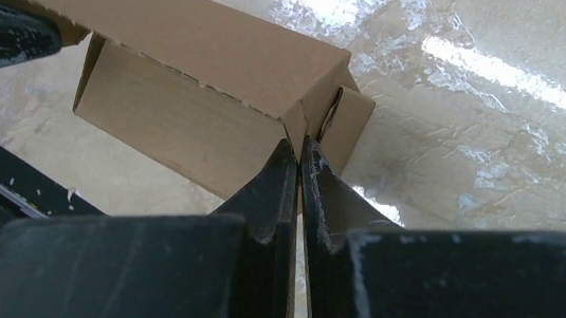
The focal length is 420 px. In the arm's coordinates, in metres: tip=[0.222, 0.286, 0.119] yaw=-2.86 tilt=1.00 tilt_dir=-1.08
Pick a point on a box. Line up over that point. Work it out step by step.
Box: at (164, 36)
Spot straight below the gripper: (356, 143)
Offset right in the picture ≈ -0.035 m
Offset up in the picture ≈ 0.035 m
Picture right, in the arm's axes = (cos(yaw), sin(yaw)) = (cos(-2.86), sin(-2.86)) = (-0.961, -0.278)
Picture up, in the arm's axes = (-sin(yaw), cos(yaw)) = (0.278, -0.961)
Move = offset right × picture right + offset up × picture up = -0.035 × (-0.961, -0.278) + 0.035 × (0.278, -0.961) = (0.043, -0.024) m
New position = tip + move = (0.222, 0.286) + (0.043, -0.024) = (0.265, 0.262) m
Distance to move = √(0.043² + (-0.024)²) = 0.049 m
Lined up to begin with (within 0.02 m)? 0.049 ≥ 0.02, so no
